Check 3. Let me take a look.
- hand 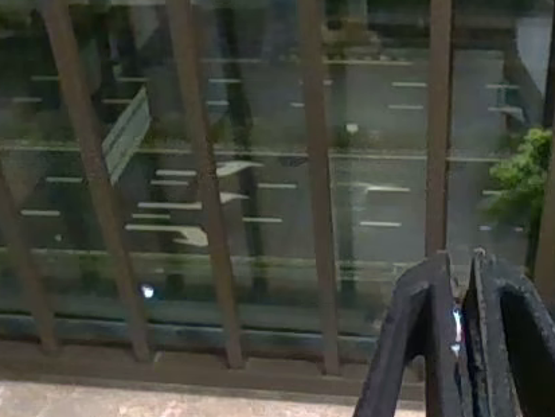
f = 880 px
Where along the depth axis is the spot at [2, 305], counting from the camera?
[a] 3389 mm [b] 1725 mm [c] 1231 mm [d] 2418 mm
c
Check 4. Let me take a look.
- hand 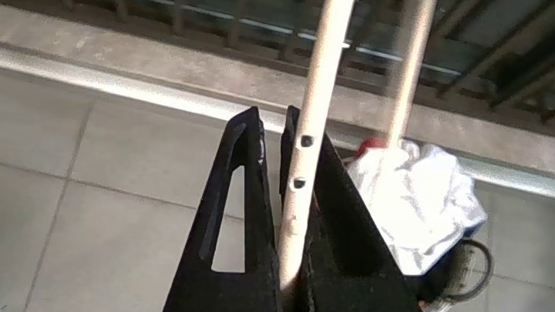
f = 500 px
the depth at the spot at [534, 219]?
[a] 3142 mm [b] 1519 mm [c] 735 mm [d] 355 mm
b
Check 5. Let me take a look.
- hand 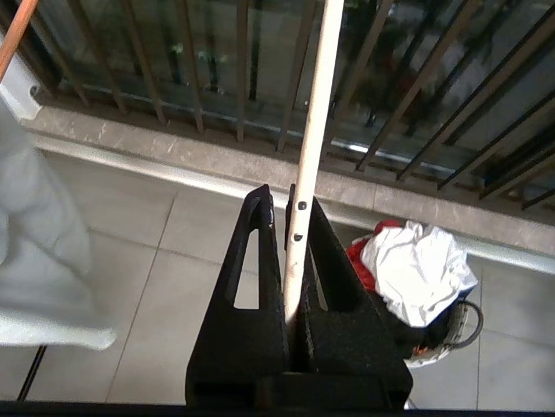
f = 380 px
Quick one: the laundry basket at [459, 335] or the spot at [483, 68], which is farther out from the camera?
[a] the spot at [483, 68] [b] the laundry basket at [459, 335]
b
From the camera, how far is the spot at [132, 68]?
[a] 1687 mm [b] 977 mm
b
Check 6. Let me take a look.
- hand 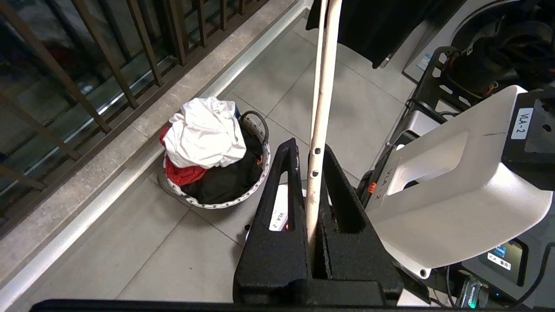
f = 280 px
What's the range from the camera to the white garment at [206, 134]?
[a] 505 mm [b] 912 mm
b
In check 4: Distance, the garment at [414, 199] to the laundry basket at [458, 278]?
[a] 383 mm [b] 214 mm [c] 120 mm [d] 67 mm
b
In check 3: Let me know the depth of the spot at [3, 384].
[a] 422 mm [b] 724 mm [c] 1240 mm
c
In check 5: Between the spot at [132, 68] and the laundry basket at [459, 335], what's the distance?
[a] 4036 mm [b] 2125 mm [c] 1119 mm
c
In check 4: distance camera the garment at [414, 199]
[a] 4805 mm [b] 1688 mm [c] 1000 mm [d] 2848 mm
c
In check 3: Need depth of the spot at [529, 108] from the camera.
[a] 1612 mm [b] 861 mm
b
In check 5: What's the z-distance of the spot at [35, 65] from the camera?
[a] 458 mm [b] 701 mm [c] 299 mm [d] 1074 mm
d
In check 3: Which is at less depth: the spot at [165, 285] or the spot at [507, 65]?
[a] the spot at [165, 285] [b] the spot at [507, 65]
b
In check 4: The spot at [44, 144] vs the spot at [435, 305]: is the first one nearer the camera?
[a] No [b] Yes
a
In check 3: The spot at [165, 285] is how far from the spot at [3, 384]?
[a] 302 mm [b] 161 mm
a
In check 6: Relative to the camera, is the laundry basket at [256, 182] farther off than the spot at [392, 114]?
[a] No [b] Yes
a
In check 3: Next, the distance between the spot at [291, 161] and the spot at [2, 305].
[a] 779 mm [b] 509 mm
b
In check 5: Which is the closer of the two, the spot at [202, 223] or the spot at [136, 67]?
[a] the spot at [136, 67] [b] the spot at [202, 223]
a
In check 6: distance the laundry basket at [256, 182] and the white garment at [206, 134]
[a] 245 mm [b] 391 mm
a
